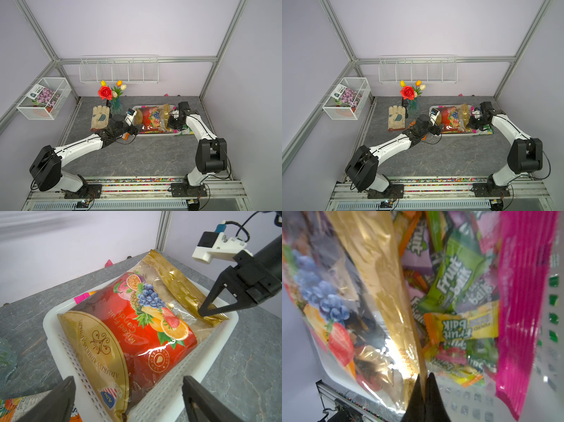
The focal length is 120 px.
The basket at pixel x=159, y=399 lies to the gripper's right.
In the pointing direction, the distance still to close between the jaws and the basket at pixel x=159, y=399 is 0.05 metres.
